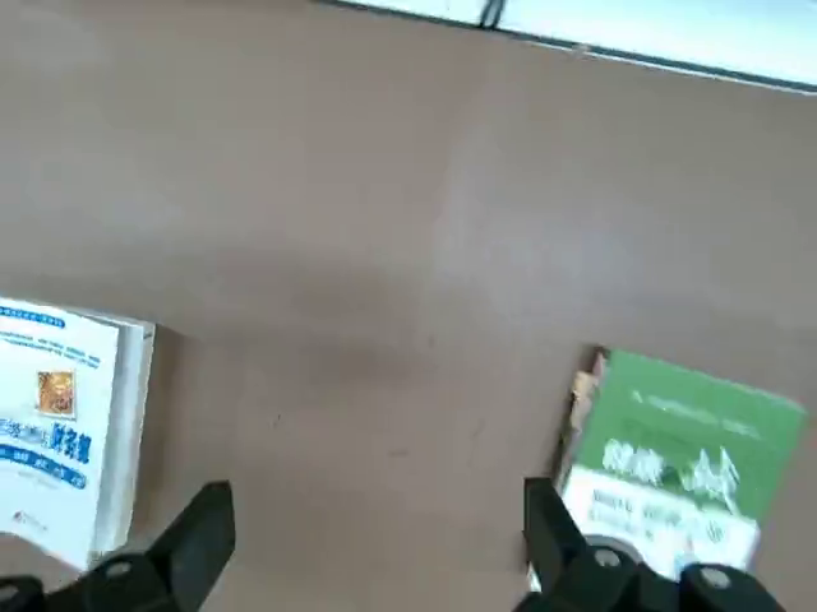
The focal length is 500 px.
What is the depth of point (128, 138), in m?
0.490
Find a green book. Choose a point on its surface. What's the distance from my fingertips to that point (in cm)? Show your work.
Where the fingertips would meet: at (383, 481), depth ≈ 15.6 cm
Green book: at (682, 451), depth ≈ 44.3 cm
Forward = object depth − fingertip depth = 44.3 − 15.6 = 28.7 cm
Right of the fingertips ≈ 25.4 cm
Down from the fingertips ≈ 7.6 cm
Distance = √(forward² + right² + down²) = √(28.7² + 25.4² + 7.6²) = 39.1 cm
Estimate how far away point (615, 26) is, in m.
0.449
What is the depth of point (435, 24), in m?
0.462
